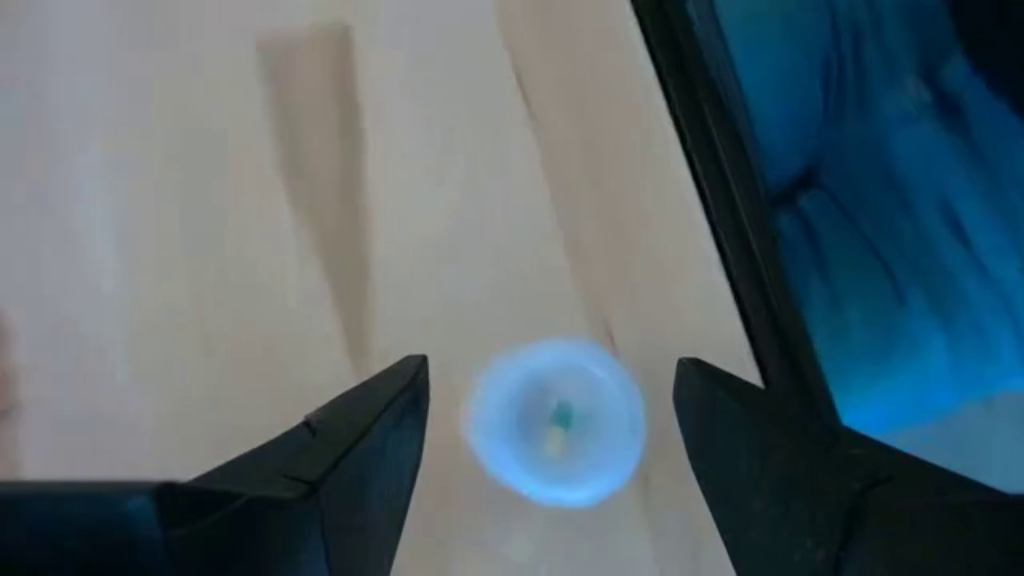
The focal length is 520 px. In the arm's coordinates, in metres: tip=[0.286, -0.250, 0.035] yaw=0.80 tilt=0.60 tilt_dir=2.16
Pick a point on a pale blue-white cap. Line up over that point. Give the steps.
Pale blue-white cap: at (554, 424)
Spot straight below the gripper: (523, 393)
Offset right in the image ≈ 0.010 m
Offset up in the image ≈ -0.010 m
Image right, in the arm's axes = (cos(yaw), sin(yaw)) = (cos(0.80), sin(0.80)) = (0.697, 0.717)
Image up, in the arm's axes = (-sin(yaw), cos(yaw)) = (-0.717, 0.697)
Move = offset right * image right + offset up * image up = 0.010 * (0.697, 0.717) + (-0.010) * (-0.717, 0.697) = (0.014, 0.000) m
Goal = tip + move = (0.286, -0.250) + (0.014, 0.000) = (0.300, -0.250) m
Distance to move = sqrt(0.014^2 + 0.000^2) = 0.014 m
Already lined up (within 0.02 m)? 0.014 < 0.02, so yes
